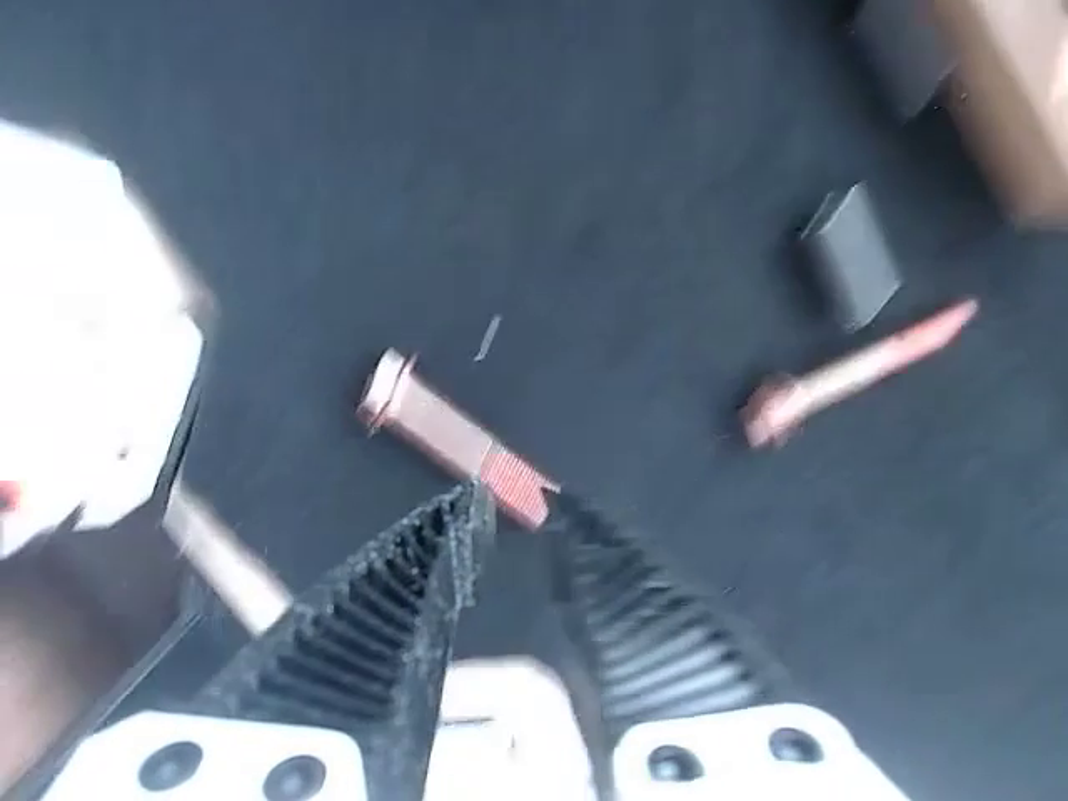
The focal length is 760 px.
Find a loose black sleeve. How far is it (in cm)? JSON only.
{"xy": [848, 251], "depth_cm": 24.9}
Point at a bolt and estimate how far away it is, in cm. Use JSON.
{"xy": [451, 438], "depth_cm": 26.6}
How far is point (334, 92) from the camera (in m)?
0.251
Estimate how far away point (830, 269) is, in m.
0.251
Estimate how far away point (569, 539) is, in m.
0.114
